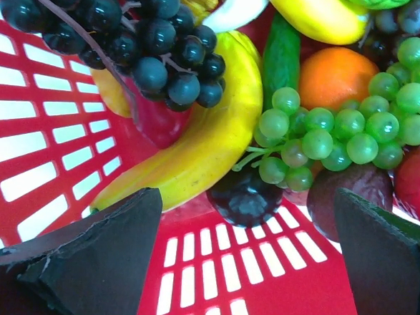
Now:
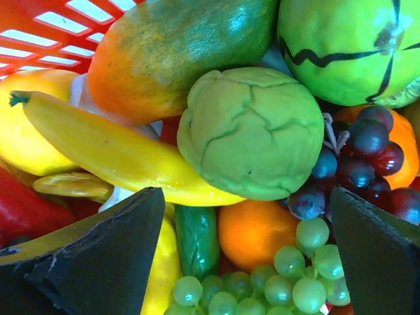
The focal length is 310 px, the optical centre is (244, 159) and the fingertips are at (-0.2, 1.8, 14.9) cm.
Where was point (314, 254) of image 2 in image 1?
[414, 66]
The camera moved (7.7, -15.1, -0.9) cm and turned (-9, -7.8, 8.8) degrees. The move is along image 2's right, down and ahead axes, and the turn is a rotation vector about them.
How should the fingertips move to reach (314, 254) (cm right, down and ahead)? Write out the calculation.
In image 1: (414, 66)
Lens distortion: small
Without the rotation = (414, 66) rotated by (9, 7.8, -8.8) degrees = (466, -35)
Parallax in y = -35 - 254 = -289 px
Pixels from centre = -35 - 159 = -194 px
Depth = (focal length × move down - pixels from centre × move ahead) / parallax = (310 × (-15.1) - (-194) × (-0.9)) / (-289) = (-4681 - 174.6) / (-289) = -4855.6 / (-289) = 16.8 cm
Right of the camera = (x - centre x) × depth / focal length = (314 - 244) × 16.8 / 310 = 3.8 cm
Down from the camera = (y - centre y) × depth / focal length = (254 - 159) × 16.8 / 310 = 5.1 cm
From the fingertips = (right, down, depth) - fingertips = (3.8, 5.1, 16.8) - (-0.2, 1.8, 14.9) = (4.0, 3.3, 1.9) cm
Would the fingertips close on that exact spot? no
